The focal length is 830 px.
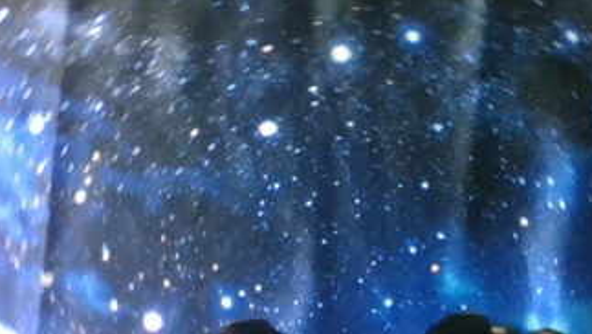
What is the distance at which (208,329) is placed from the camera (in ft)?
1.44

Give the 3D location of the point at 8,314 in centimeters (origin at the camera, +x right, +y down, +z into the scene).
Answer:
(-14.6, 7.4, 44.8)

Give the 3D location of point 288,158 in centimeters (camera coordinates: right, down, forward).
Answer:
(-0.4, -0.4, 43.0)

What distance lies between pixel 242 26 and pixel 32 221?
14.6 centimetres

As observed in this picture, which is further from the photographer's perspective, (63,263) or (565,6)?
(63,263)

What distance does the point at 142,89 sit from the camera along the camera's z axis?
1.419 feet

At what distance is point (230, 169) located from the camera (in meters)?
0.43

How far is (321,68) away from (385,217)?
0.274ft

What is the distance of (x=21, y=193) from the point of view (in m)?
0.44

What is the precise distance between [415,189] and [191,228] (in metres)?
0.12

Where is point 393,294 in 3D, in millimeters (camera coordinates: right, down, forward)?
(50, 66, 431)

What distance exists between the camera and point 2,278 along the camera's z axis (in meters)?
0.45

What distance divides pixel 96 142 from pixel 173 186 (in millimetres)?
45

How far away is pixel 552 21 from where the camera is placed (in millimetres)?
411

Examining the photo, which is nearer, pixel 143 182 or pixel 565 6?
pixel 565 6

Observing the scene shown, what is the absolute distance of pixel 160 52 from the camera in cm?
43.0

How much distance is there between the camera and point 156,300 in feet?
1.45

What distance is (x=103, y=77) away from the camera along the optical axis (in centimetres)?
43.3

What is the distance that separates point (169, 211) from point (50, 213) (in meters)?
0.06
